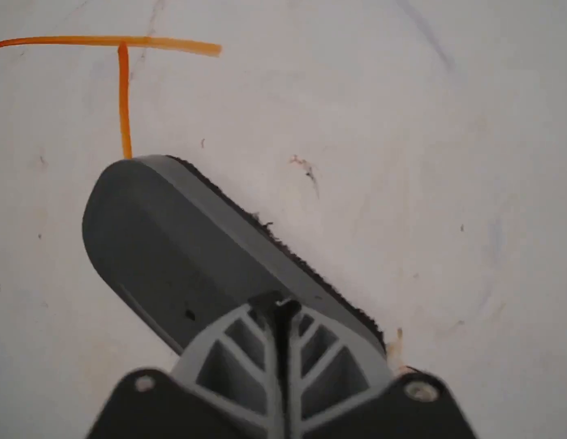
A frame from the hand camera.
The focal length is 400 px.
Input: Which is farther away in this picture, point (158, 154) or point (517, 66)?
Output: Point (158, 154)
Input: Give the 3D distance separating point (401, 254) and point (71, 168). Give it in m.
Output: 0.144m
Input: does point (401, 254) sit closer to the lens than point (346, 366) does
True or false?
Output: False
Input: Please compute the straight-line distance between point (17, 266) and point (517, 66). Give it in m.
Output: 0.252m
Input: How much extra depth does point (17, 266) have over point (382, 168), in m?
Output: 0.093m
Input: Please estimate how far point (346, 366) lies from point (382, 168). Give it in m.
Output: 0.059m
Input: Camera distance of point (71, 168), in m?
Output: 0.170m
